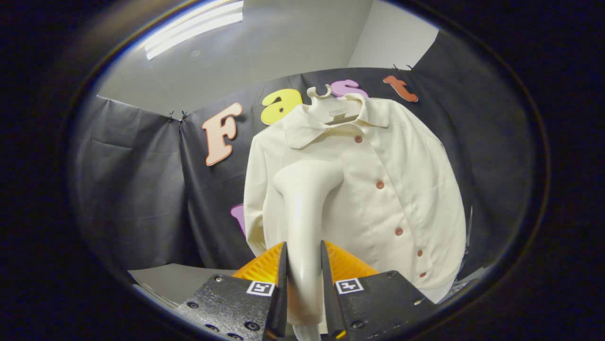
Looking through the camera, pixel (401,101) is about seventy centimetres away.
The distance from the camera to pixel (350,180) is twenty-four centimetres.
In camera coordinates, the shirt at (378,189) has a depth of twenty-three centimetres.
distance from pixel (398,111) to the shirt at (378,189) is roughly twenty-five centimetres
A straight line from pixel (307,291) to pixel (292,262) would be three centimetres long.
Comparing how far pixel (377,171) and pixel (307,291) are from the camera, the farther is pixel (377,171).
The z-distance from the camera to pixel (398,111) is thirty centimetres.
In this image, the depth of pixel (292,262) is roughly eleven centimetres.
